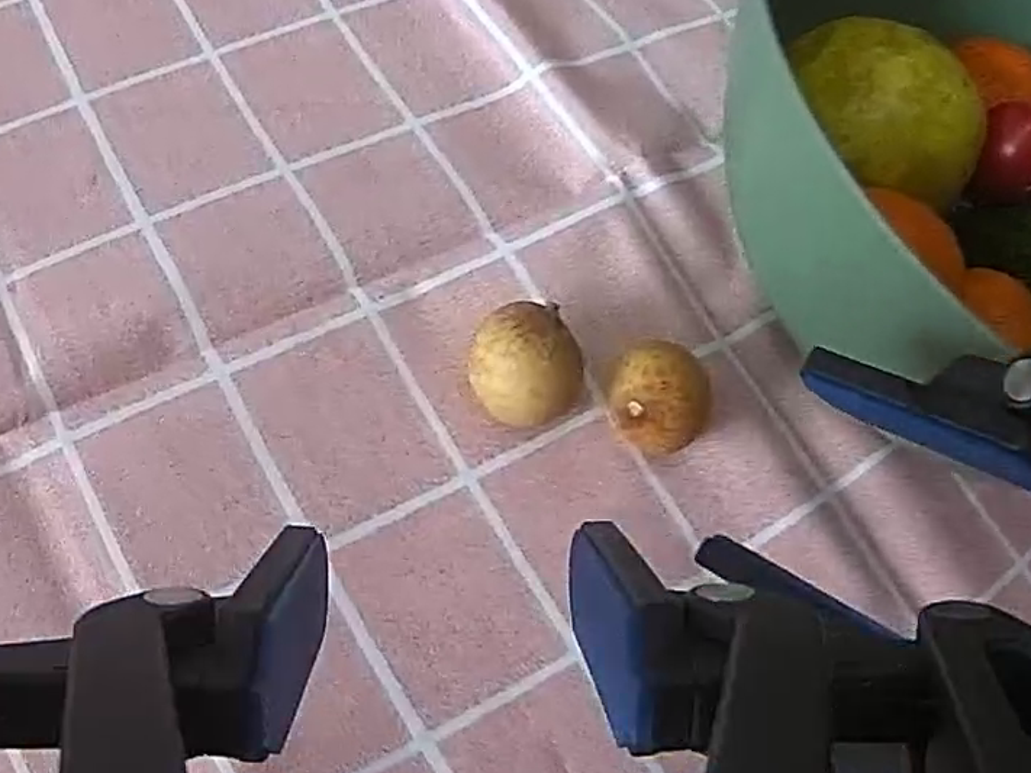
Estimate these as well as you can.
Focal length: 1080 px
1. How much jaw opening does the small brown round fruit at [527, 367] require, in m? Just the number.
0.025
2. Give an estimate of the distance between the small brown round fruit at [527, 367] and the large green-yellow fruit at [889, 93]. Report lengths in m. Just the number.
0.113
